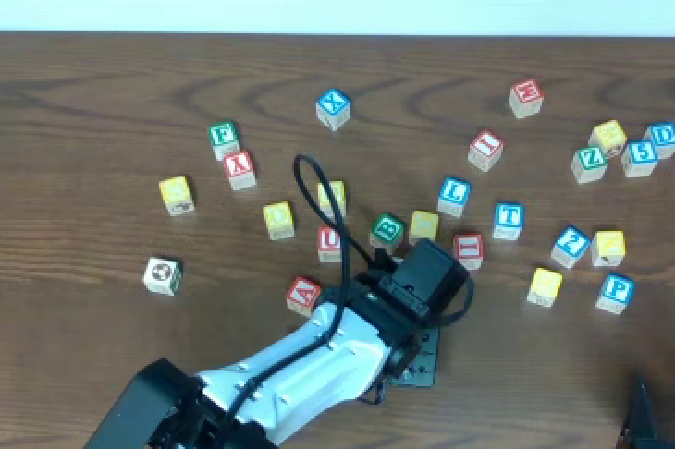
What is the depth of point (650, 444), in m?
0.70
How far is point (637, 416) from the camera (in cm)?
72.1
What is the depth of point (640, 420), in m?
0.72
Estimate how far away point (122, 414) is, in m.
0.47
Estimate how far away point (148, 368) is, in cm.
48.0
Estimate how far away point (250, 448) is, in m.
0.46
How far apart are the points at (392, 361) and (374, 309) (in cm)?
4.3
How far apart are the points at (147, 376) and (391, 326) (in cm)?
22.0
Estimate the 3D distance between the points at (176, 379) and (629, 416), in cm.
44.4
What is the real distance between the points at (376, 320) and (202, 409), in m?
0.19
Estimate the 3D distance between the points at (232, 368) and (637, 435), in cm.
36.5
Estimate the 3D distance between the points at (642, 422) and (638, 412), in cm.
1.1
